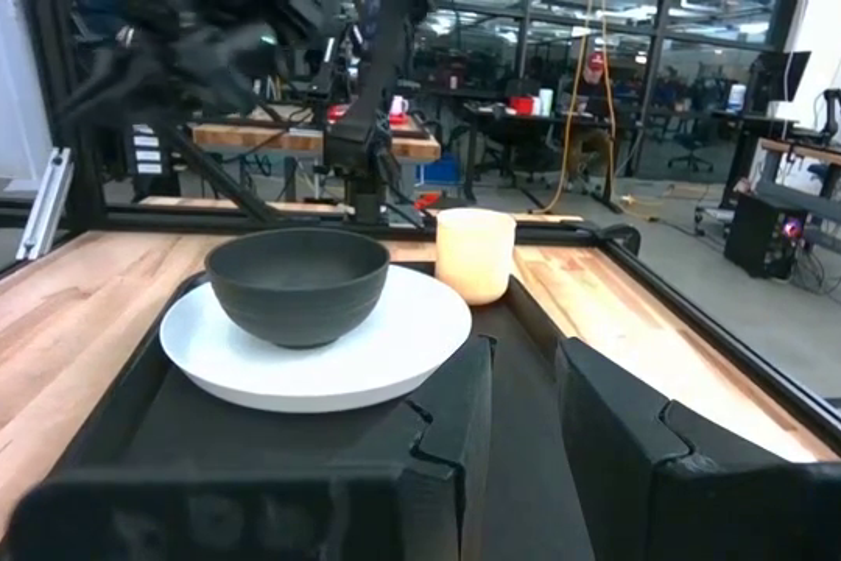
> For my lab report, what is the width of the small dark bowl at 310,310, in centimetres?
roughly 12.6 centimetres
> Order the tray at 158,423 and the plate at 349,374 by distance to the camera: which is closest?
the tray
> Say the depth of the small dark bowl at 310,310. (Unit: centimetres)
roughly 38.4 centimetres
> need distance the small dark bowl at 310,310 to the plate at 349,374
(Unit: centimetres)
roughly 5.9 centimetres
